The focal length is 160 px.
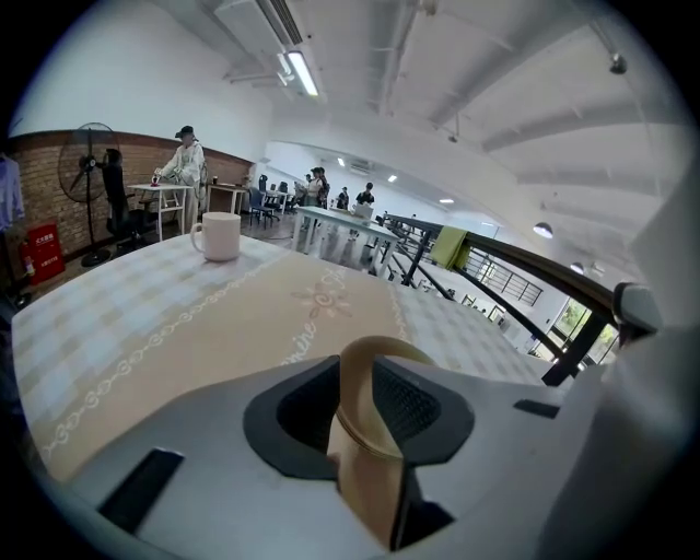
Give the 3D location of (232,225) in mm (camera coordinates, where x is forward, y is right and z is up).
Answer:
(283, -243, 106)

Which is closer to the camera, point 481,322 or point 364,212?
point 481,322

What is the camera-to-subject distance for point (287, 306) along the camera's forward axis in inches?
9.93

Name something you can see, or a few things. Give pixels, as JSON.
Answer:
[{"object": "tan bowl", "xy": [371, 407]}]

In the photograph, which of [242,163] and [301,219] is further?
[242,163]

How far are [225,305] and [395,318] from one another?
29.6 centimetres

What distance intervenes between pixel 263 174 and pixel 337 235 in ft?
8.919

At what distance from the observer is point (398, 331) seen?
0.930ft

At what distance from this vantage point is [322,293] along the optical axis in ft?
1.055

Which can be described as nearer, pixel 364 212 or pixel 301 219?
pixel 301 219

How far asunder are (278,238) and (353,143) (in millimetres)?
2832

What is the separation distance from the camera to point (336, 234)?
15.422 ft

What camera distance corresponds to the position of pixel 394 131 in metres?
3.054

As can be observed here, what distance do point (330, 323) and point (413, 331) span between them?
16.1cm

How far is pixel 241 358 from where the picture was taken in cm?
14.9

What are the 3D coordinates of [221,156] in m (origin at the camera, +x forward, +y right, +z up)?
(2.315, -2.603, 2.411)

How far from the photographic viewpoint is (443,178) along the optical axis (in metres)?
3.422

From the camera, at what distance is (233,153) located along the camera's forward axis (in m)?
2.514
